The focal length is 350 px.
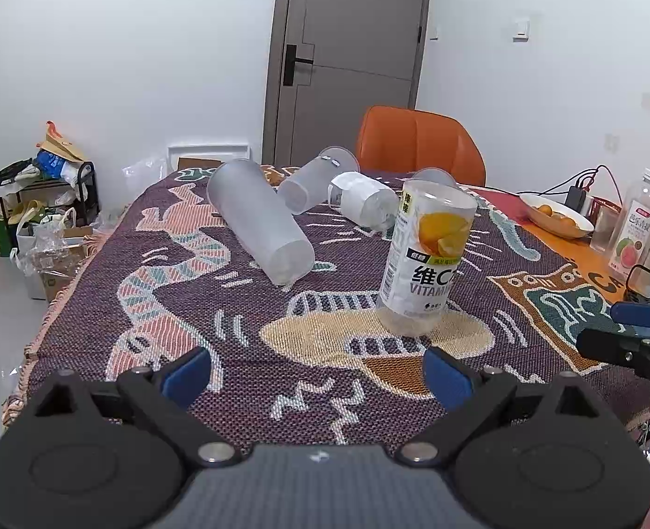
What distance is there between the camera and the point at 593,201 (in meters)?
0.697

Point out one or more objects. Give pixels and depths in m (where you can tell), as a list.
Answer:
- patterned tablecloth [182,292]: 0.315 m
- juice bottle [639,227]
- orange chair [420,146]: 1.053 m

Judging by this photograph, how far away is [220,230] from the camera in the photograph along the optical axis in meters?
0.430

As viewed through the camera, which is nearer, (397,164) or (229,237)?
(229,237)

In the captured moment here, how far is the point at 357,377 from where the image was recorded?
25.4cm

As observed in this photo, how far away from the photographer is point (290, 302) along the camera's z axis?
32.6cm

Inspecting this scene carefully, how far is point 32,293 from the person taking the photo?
1.200m

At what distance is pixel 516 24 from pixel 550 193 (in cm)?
72.1

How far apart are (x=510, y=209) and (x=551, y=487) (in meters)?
0.814

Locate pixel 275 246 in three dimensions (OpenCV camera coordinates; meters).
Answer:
(-0.047, -0.017, 0.326)

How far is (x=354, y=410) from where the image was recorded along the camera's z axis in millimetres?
226

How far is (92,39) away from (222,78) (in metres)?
0.791

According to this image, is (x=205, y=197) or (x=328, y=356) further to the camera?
(x=205, y=197)

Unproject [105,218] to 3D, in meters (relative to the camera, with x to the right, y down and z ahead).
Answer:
(-1.149, -0.245, 1.547)

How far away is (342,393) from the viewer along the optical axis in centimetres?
23.9

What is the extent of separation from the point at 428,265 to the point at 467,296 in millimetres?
141

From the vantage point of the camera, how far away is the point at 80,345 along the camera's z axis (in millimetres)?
231

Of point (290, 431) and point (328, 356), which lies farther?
point (328, 356)
